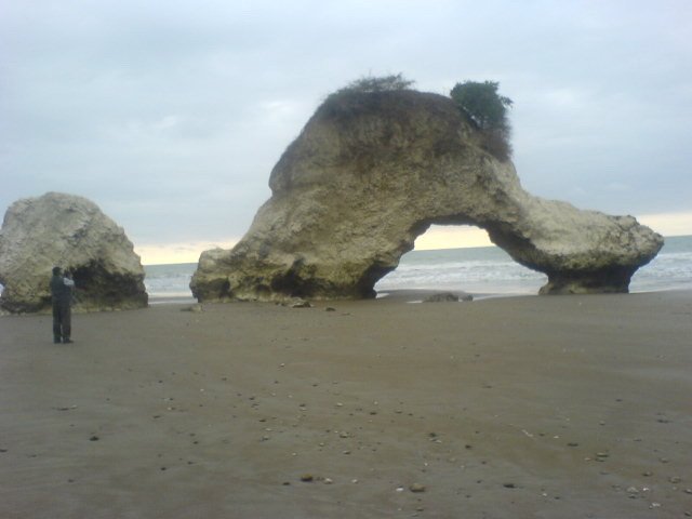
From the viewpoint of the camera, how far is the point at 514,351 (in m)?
9.18

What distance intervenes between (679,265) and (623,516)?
34.5 metres

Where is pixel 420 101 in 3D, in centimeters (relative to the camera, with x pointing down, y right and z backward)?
(-442, 207, -2144)

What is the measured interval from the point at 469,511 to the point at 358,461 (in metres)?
1.07

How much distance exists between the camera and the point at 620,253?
19891mm

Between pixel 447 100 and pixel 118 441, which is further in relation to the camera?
pixel 447 100

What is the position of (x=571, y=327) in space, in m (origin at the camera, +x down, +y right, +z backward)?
(1.01, 3.39, -11.54)

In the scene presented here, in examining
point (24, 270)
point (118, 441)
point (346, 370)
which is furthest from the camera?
point (24, 270)

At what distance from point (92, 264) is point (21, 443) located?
1457 centimetres

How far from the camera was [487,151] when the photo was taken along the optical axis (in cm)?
2155

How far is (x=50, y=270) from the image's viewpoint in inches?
731

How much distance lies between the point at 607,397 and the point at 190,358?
199 inches

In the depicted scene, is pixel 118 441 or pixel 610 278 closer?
pixel 118 441

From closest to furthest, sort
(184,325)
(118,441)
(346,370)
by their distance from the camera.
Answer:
(118,441) < (346,370) < (184,325)

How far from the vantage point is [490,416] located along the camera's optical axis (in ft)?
20.1

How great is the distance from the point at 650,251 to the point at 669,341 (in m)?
11.4

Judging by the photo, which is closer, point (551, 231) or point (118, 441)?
point (118, 441)

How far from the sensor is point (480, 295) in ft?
70.5

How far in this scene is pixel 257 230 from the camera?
2081 cm

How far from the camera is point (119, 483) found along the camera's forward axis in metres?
4.68

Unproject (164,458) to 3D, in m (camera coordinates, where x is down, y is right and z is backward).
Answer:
(1.34, -1.22, -5.18)

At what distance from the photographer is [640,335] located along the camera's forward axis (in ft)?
33.7

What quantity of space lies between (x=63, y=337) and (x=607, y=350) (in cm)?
801
